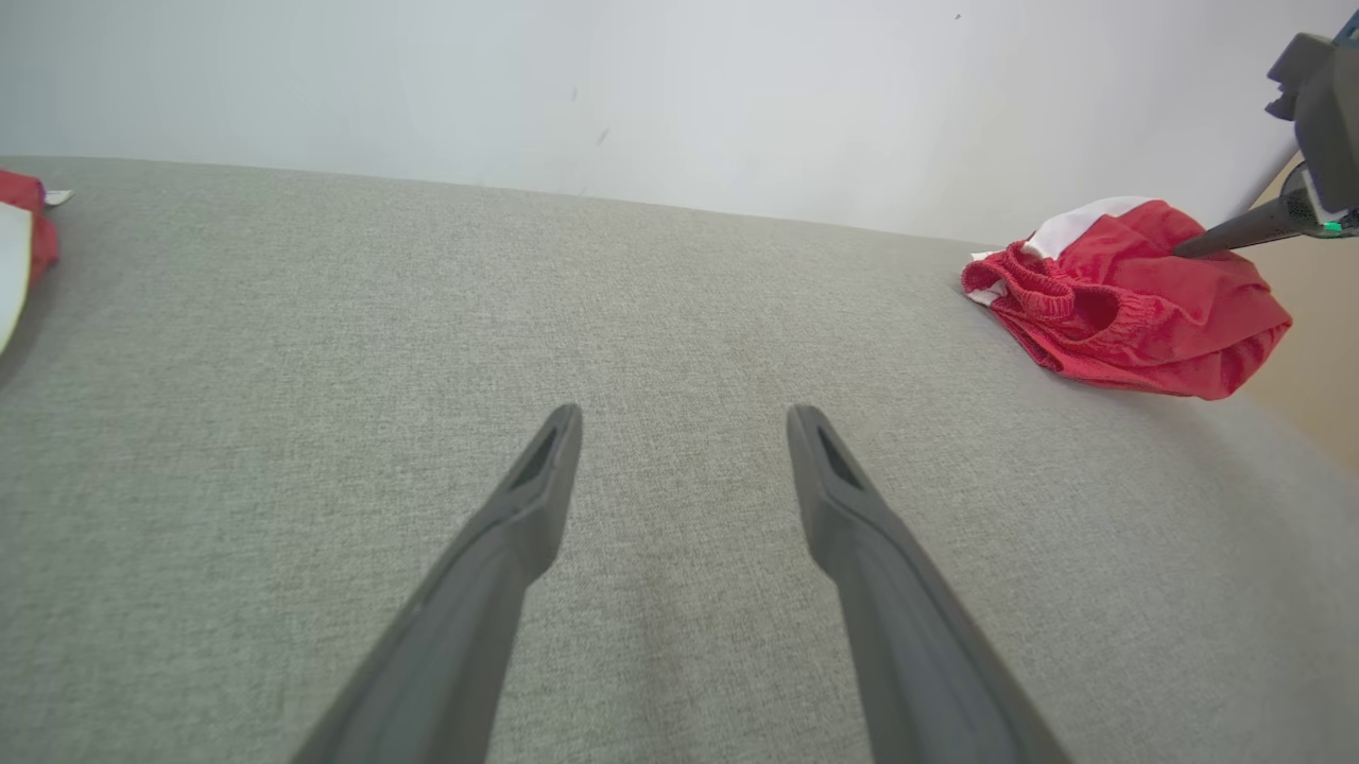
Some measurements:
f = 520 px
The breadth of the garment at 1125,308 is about 155 millimeters.
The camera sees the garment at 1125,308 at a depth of 309 millimeters.
